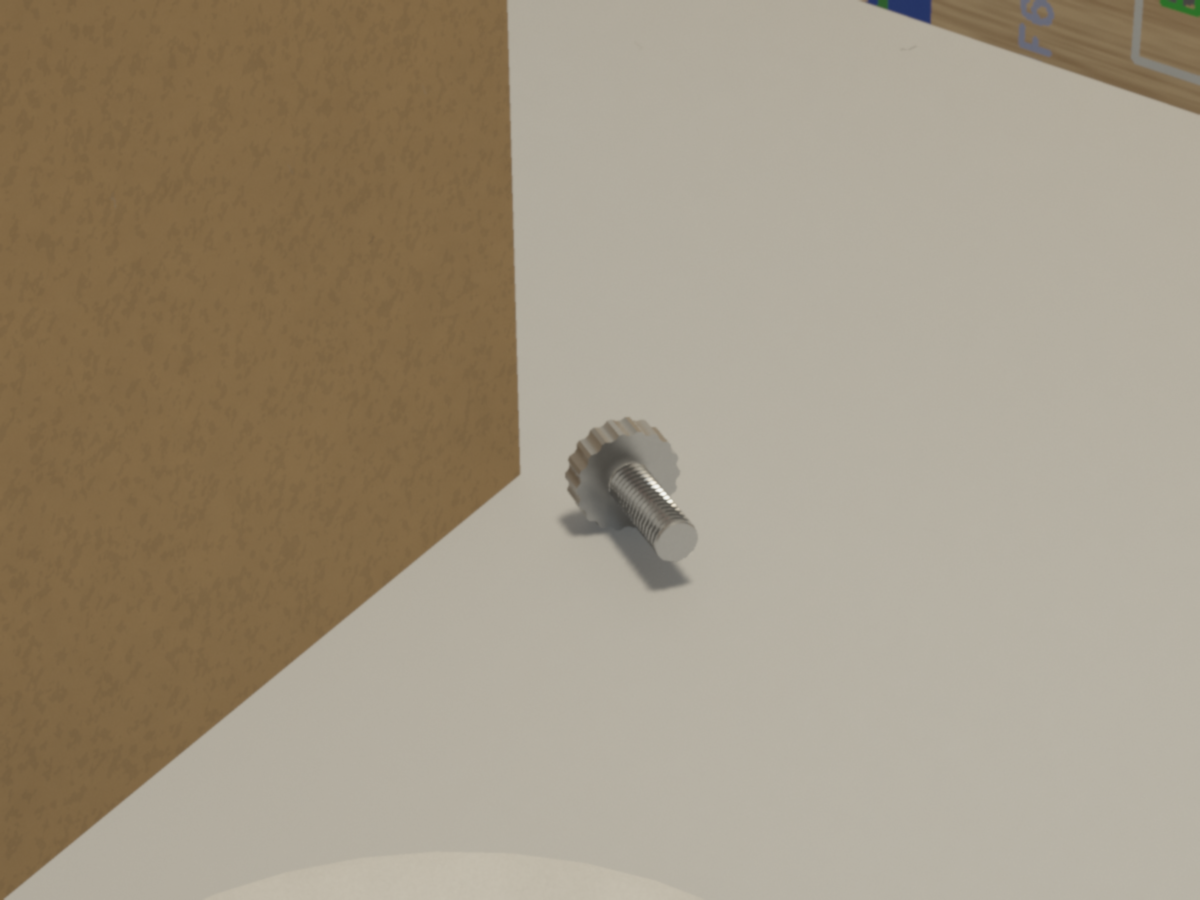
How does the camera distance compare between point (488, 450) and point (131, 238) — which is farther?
point (488, 450)

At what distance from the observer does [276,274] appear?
65.9cm

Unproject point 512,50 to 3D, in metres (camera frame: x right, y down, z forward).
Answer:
(-0.025, -0.112, 0.965)

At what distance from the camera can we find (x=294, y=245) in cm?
66.1

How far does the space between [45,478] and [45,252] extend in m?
0.04

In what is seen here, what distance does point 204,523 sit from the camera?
65.9 cm

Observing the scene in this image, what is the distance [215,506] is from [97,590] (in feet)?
0.12

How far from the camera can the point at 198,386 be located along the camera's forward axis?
64.6 cm

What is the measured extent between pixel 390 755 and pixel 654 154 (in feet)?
0.91

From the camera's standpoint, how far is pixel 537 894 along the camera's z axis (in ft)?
2.00

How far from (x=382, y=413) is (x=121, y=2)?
136mm

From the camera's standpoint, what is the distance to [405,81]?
26.80 inches

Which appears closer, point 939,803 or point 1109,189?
point 939,803

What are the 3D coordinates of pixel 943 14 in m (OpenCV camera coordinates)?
(0.105, -0.133, 1.051)

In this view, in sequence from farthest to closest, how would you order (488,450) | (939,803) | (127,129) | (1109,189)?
(1109,189) → (488,450) → (939,803) → (127,129)

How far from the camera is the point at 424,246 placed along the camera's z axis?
0.70 metres

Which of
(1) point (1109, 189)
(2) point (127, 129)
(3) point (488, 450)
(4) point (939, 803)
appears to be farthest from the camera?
(1) point (1109, 189)

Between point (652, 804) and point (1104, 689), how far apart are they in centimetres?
9.8

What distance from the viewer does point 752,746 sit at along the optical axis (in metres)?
0.67

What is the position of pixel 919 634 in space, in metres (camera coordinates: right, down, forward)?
(0.066, 0.038, 0.706)

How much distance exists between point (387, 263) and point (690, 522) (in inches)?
3.34

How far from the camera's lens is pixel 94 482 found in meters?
0.62
